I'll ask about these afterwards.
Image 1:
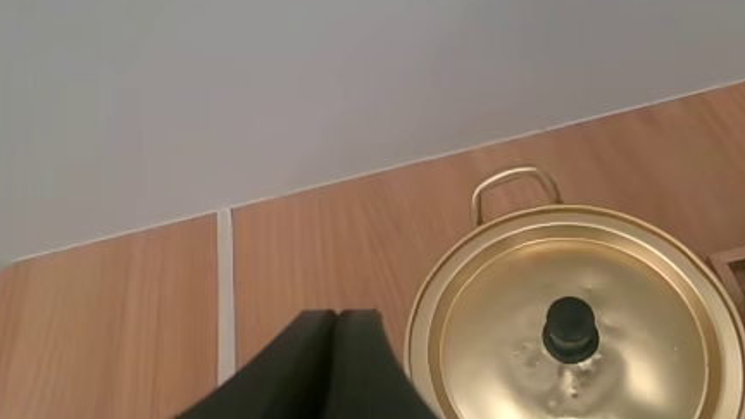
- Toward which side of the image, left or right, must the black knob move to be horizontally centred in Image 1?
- Left
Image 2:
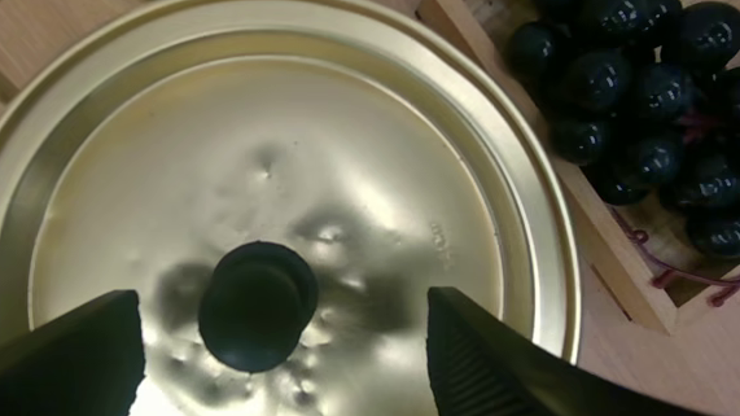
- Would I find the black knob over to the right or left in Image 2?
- Left
